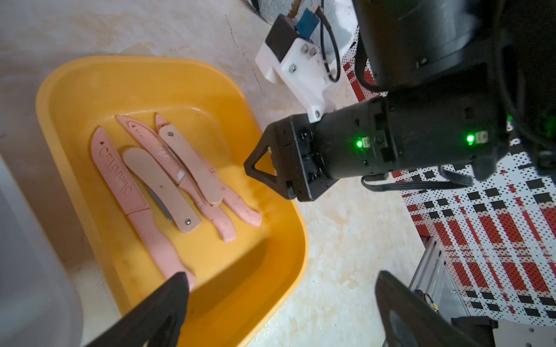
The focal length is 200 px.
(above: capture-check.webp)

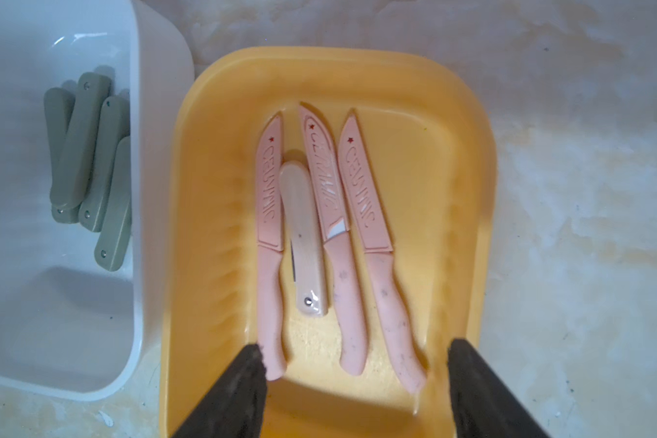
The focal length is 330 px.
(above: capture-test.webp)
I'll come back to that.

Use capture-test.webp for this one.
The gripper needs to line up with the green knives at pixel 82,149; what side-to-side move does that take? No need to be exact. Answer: Left: 202 mm.
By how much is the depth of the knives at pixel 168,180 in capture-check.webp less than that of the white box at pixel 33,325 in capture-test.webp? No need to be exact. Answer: 36 mm.
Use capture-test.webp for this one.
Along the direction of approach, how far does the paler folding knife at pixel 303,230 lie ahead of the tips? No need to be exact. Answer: Roughly 129 mm.
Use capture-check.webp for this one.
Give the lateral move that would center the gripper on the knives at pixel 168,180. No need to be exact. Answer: Left: 120 mm.
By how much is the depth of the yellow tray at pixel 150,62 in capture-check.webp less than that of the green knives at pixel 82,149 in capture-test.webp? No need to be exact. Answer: 62 mm.
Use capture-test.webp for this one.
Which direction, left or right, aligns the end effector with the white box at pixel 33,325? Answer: Left.
